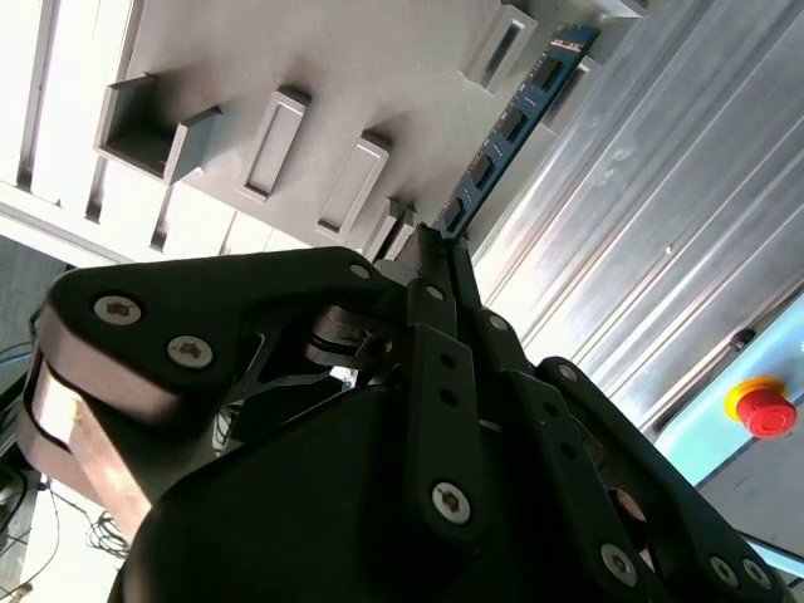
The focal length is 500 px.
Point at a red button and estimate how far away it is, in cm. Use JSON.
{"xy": [766, 413], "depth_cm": 29.1}
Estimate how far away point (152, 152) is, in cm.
24.9
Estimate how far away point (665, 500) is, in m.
0.095
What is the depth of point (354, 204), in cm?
27.1
